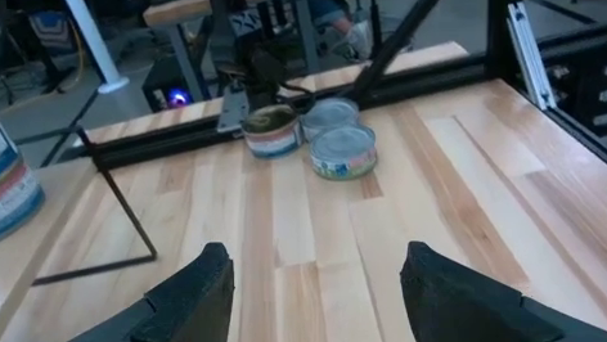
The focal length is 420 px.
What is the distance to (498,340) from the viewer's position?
0.067 metres

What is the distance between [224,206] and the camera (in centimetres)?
53.2

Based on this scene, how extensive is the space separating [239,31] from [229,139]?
0.556 ft

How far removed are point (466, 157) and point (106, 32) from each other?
13.062 ft

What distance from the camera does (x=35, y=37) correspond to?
359.1cm

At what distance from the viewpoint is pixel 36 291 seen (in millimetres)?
464

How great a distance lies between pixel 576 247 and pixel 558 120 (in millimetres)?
223

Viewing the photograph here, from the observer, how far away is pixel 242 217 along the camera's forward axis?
504 millimetres

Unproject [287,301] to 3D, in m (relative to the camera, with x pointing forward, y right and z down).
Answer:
(0.386, -0.016, 0.123)

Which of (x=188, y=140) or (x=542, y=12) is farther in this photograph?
(x=542, y=12)

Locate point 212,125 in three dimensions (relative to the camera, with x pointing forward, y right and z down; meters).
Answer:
(0.695, -0.153, -0.076)

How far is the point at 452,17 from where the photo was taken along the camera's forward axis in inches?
123.36

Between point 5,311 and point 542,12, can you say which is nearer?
point 5,311

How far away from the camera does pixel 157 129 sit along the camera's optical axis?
727mm

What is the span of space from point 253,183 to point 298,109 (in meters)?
0.156

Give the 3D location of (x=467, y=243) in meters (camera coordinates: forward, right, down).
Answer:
(0.404, 0.156, 0.070)

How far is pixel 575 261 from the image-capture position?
364 mm

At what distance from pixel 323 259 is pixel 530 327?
365mm

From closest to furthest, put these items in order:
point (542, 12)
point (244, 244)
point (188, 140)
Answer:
point (244, 244) → point (188, 140) → point (542, 12)

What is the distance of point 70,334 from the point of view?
0.401 m

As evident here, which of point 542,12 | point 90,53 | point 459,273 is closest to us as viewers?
point 459,273

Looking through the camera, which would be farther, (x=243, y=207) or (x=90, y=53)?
(x=90, y=53)

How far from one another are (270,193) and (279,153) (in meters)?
0.085
